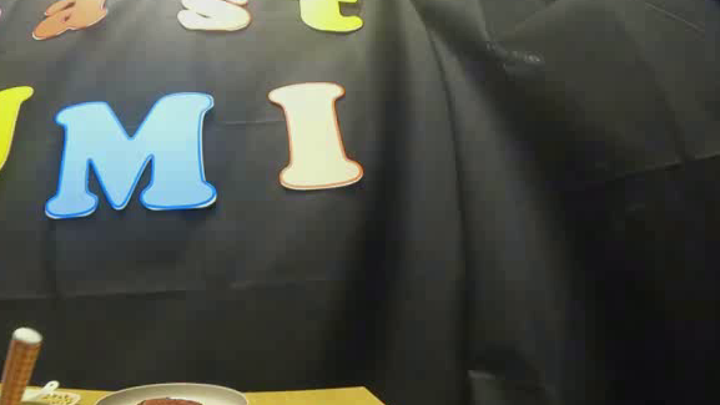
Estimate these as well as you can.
How far from the camera would you say the surface at column 542, row 185 is?

29.0 inches

What's the z-distance of the surface at column 70, row 171 from the camera?

26.6 inches

How far away from the viewer does the surface at column 519, row 157 sit?

30.9 inches

At what distance from the camera does the surface at column 559, row 249 appear?

26.7 inches

Give me the range from the camera to the surface at column 250, row 262.

28.2 inches

What depth would a depth sensor at the camera report for the surface at column 86, row 26?

31.8 inches

